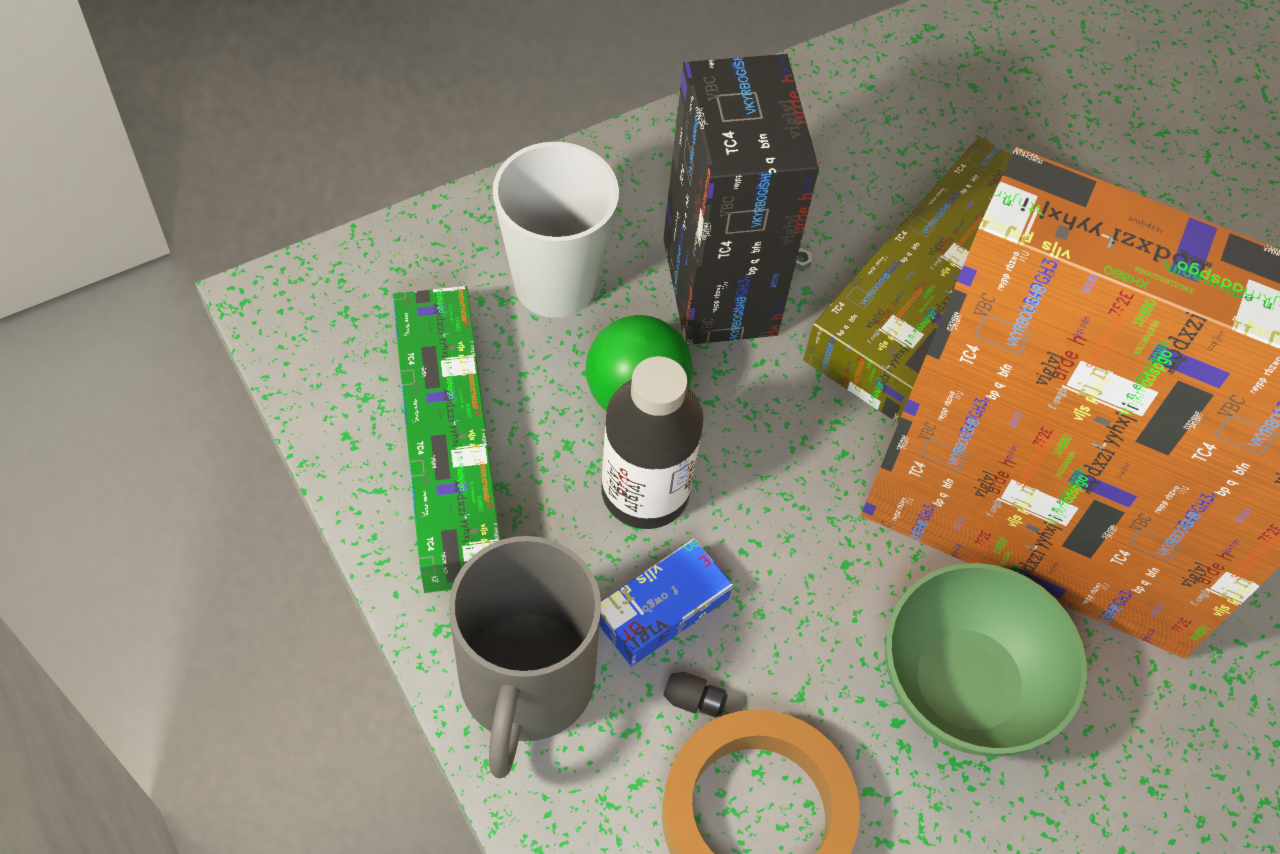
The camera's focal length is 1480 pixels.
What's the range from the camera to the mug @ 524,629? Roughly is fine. 86 cm
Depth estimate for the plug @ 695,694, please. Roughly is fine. 83 cm
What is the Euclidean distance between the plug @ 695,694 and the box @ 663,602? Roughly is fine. 6 cm
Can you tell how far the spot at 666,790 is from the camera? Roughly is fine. 80 cm
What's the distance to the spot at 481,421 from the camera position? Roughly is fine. 89 cm
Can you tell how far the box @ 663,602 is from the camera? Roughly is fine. 86 cm
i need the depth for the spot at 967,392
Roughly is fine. 77 cm
